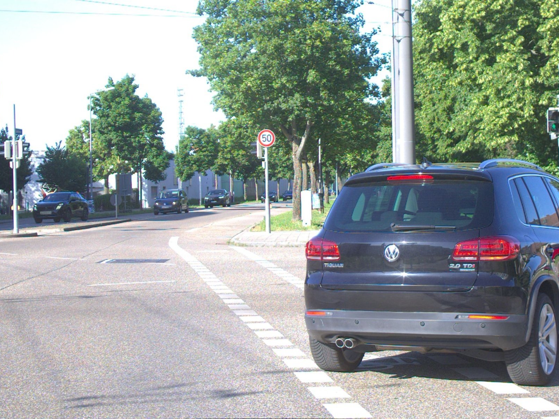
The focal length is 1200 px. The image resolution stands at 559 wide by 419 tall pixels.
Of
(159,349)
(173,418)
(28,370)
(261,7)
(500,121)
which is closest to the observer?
(173,418)

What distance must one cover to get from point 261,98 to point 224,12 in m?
4.08

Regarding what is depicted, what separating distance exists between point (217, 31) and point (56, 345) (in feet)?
137

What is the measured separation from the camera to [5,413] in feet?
25.9

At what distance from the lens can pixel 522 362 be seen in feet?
27.4

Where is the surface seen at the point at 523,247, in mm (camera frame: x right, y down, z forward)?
(1680, 261, 8269)

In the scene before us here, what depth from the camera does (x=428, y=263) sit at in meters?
8.19

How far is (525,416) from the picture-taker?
7.87 m

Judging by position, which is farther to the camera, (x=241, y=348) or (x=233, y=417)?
(x=241, y=348)

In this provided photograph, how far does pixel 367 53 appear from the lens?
4994cm

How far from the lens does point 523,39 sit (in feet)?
99.7

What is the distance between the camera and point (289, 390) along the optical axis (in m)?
8.73

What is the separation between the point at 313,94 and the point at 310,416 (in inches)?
1636

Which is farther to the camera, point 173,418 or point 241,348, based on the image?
point 241,348

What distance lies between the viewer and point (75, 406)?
8179 mm

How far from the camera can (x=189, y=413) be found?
7.82m

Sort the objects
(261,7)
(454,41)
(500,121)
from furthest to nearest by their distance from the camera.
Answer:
(261,7) → (454,41) → (500,121)

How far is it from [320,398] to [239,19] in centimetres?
4205

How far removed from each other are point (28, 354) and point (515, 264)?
470 centimetres

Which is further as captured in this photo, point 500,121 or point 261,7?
point 261,7

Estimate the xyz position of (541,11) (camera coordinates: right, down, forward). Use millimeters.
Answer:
(6651, -4994, 30439)

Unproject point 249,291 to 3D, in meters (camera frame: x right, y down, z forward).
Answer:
(-0.42, 1.14, 16.79)

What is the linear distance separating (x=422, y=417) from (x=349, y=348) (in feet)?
3.05
